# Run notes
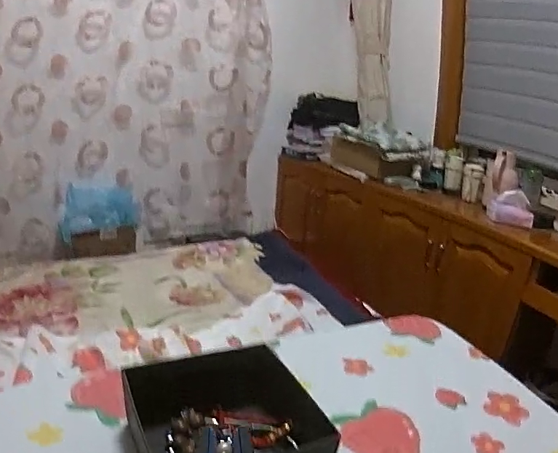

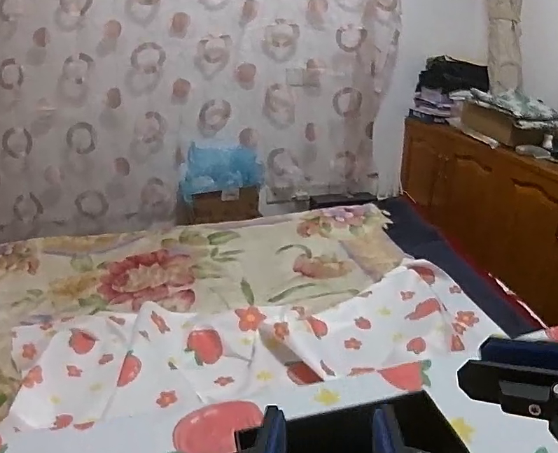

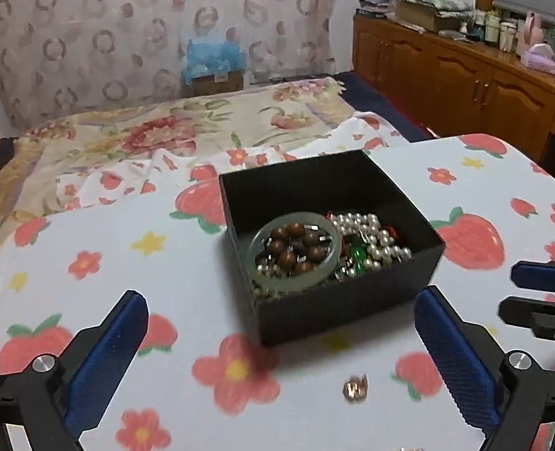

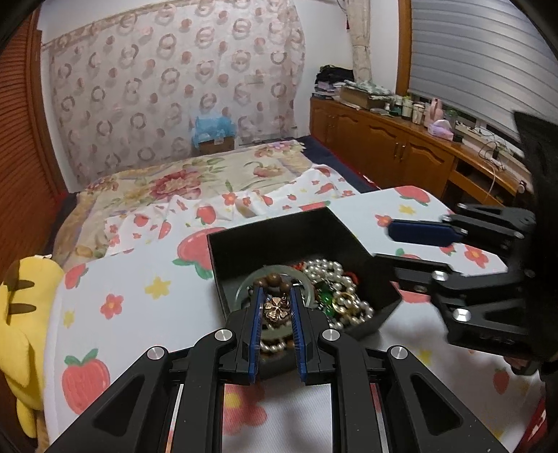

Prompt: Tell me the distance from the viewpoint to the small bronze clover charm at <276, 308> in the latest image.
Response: 0.17 m

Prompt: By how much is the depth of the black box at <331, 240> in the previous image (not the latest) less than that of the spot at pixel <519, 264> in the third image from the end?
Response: 1.26 m

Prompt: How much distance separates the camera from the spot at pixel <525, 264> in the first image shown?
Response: 1.27 m

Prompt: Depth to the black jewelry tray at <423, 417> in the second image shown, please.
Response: 0.25 m

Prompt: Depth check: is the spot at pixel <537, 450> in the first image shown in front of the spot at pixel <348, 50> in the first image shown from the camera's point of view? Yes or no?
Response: yes

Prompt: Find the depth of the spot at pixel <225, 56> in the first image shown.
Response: 2.16 m

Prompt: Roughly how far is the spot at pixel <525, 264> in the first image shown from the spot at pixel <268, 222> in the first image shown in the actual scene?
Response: 1.55 m

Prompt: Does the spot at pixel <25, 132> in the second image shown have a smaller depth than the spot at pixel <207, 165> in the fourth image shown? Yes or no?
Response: no

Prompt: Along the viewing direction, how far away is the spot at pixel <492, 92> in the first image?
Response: 1.83 m

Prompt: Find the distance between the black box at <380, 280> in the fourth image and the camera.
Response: 0.17 m

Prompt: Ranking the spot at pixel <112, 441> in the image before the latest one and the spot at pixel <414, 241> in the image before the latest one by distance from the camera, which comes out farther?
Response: the spot at pixel <414, 241> in the image before the latest one

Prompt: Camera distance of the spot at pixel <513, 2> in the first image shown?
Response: 1.65 m

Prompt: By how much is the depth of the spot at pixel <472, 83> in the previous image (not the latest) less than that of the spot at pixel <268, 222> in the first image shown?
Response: 1.33 m

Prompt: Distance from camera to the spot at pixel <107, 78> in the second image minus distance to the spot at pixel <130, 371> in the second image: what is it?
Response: 1.12 m

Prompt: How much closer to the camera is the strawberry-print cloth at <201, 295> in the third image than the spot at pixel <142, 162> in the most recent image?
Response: 1.41 m

